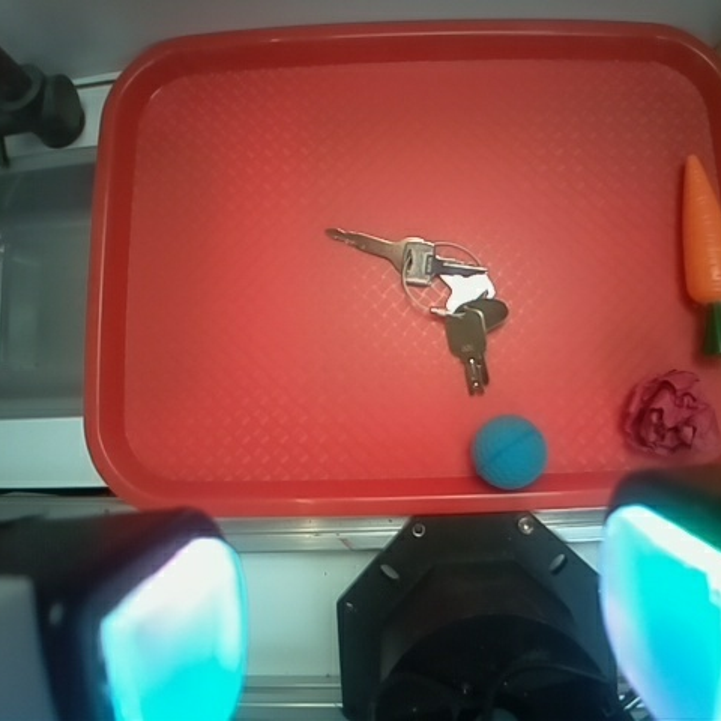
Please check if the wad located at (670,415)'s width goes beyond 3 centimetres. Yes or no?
yes
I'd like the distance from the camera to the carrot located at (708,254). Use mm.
282 millimetres or so.
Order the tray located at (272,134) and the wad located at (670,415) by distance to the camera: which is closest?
Closer: the wad
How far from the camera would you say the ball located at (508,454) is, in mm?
I'd estimate 264 millimetres.
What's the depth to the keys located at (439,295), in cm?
Somewhere near 30.0 centimetres.
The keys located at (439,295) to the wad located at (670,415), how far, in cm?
Around 14.5 centimetres.
